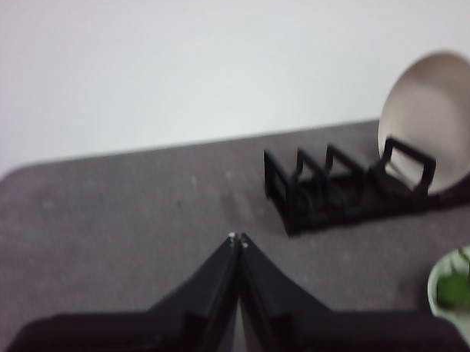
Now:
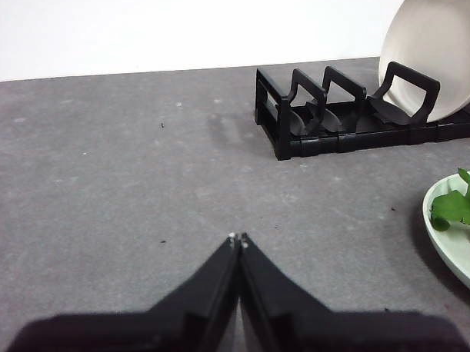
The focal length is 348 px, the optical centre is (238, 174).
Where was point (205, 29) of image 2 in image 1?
[215, 106]
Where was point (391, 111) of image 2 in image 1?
[393, 182]
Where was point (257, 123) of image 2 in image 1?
[267, 197]
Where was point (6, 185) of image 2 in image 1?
[39, 275]
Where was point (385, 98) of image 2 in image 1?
[386, 168]
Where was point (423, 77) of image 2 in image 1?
[419, 152]
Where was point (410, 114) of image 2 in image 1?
[411, 188]
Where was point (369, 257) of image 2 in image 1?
hidden
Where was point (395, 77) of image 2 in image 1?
[394, 148]
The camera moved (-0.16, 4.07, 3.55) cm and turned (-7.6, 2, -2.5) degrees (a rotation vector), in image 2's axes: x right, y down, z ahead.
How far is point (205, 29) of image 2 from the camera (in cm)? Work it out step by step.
Match in image 1: (215, 106)
Lens distortion: small
With the camera's turn undone = (215, 106) rotated by (7.6, -2, 2.5) degrees = (206, 55)
Parallax in y = 55 - 29 = 26 px
Pixels from centre = 55 - 174 = -119 px
Depth = (focal length * move down - pixels from centre * move ahead) / parallax = (348 * 4.07 - (-119) * 3.55) / 26 = (1416.36 - (-422.45)) / 26 = 1838.81 / 26 = 70.7 cm
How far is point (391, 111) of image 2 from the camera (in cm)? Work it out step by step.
Match in image 1: (393, 182)
Lens distortion: small
With the camera's turn undone = (393, 182) rotated by (7.6, -2, 2.5) degrees = (380, 142)
Parallax in y = 142 - 111 = 31 px
Pixels from centre = 142 - 174 = -32 px
Depth = (focal length * move down - pixels from centre * move ahead) / parallax = (348 * 4.07 - (-32) * 3.55) / 31 = (1416.36 - (-113.6)) / 31 = 1529.96 / 31 = 49.4 cm
